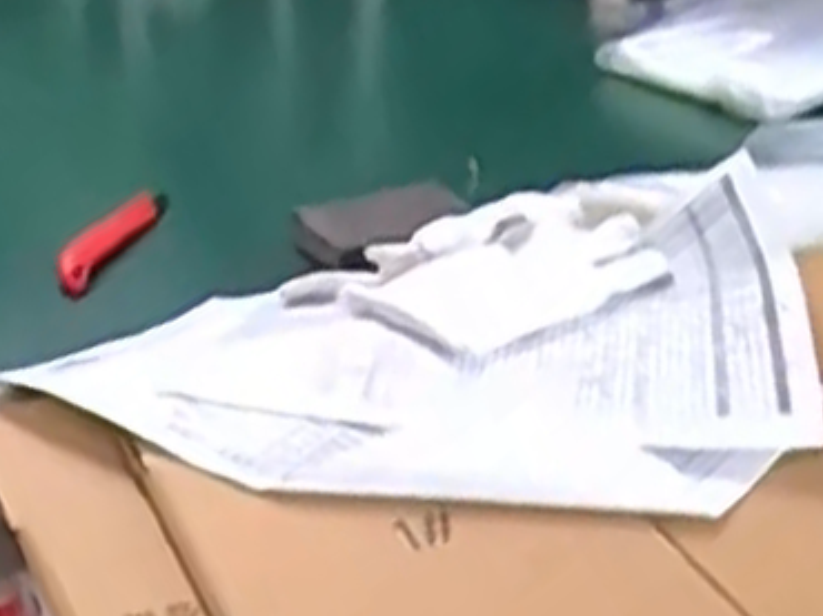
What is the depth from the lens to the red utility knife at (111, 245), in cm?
93.1
